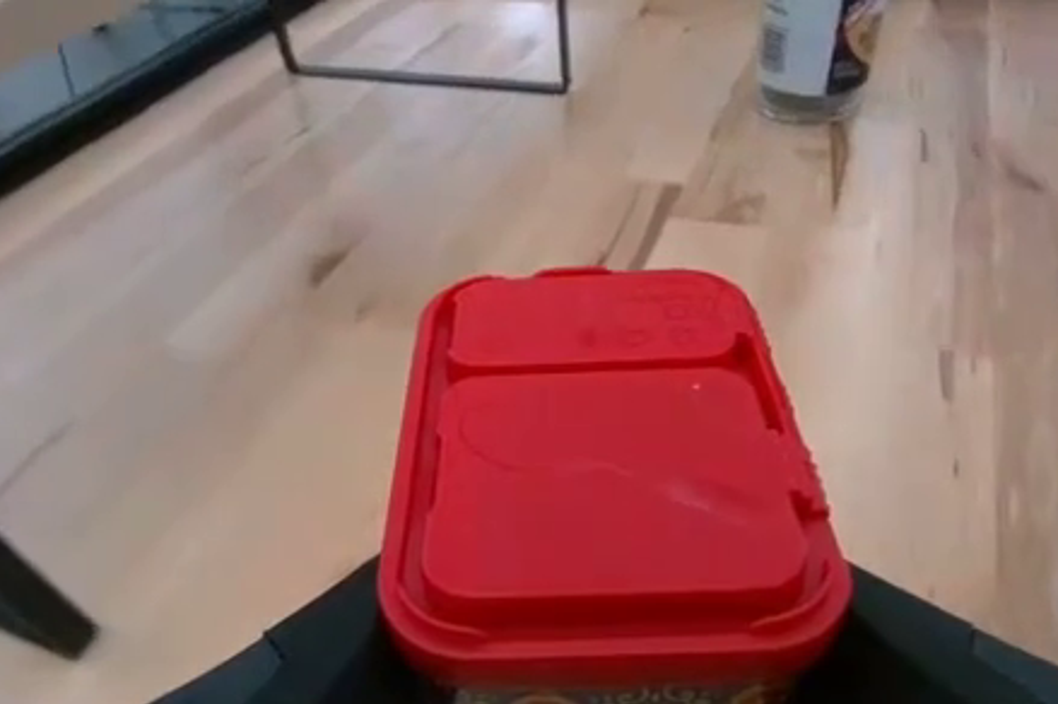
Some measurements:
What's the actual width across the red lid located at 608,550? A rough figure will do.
0.04 m.
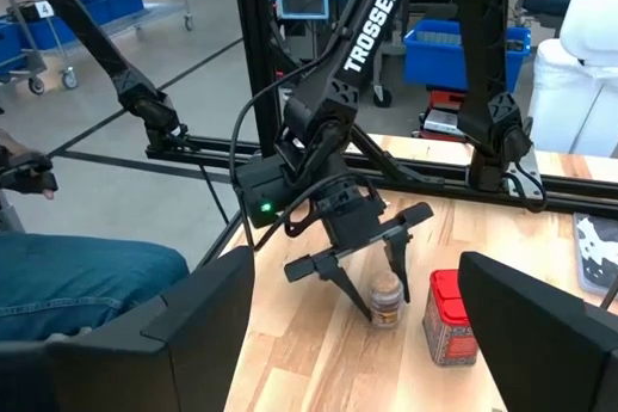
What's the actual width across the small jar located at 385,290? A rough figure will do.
0.04 m.
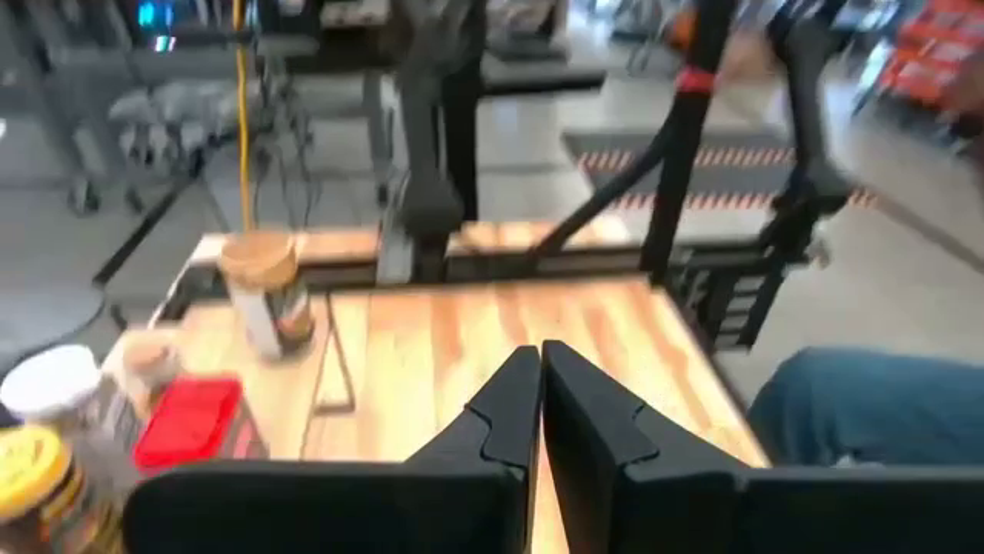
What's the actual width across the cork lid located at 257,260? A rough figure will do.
0.06 m.
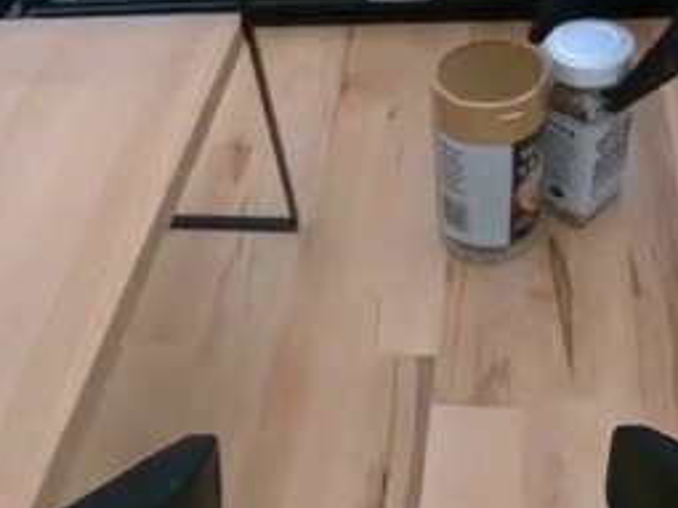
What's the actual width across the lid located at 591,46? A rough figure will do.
0.04 m.
